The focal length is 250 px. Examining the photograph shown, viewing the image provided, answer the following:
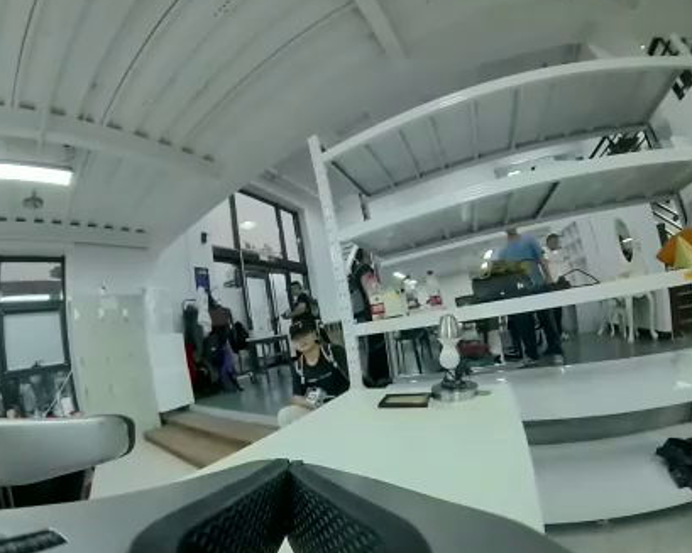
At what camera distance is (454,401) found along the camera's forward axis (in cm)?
65.6

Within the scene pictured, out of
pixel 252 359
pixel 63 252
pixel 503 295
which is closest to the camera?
pixel 503 295

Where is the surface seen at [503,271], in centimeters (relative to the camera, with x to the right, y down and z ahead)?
(69.7, -4.3, 109.9)

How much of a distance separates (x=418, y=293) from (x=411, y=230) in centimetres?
32.9

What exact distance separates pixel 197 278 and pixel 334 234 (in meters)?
3.524

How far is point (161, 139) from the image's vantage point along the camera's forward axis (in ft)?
5.771

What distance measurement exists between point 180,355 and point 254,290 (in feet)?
7.776

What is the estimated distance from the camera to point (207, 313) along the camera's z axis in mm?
3380

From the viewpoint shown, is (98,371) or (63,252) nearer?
(98,371)

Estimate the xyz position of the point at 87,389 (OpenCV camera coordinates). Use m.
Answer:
(-2.651, 1.061, 1.618)

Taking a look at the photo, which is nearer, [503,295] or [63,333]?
[503,295]

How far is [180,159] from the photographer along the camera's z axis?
1944 mm

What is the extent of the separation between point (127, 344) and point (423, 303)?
302.8cm

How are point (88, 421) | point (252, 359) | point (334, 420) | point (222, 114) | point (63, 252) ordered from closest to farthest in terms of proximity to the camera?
1. point (88, 421)
2. point (334, 420)
3. point (222, 114)
4. point (63, 252)
5. point (252, 359)

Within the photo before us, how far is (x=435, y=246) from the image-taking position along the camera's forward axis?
1.473 m

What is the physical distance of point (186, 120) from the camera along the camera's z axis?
1704 millimetres

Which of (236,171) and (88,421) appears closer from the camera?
(88,421)

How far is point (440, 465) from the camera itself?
353 mm

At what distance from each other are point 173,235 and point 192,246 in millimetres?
859

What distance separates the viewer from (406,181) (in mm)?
1570

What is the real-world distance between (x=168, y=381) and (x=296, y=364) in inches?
80.52

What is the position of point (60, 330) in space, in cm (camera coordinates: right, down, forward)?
(-343.3, 47.2, 187.9)

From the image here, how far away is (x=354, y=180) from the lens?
1.454 meters
